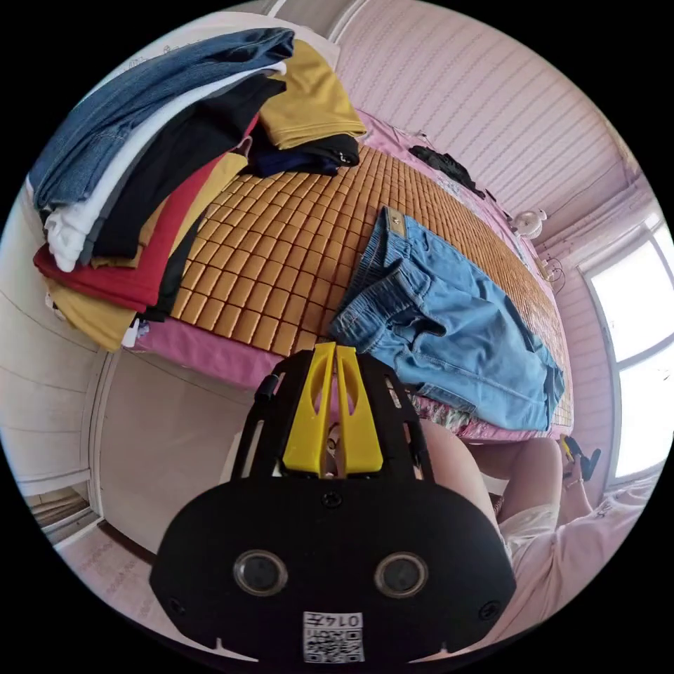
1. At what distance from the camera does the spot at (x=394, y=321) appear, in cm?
approx. 26.4 centimetres
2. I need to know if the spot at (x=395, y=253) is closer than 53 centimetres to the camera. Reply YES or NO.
YES
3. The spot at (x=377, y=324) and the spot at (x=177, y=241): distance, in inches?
approx. 10.6 inches
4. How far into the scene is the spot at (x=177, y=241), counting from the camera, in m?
approx. 0.167 metres
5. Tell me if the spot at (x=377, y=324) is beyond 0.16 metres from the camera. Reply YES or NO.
YES
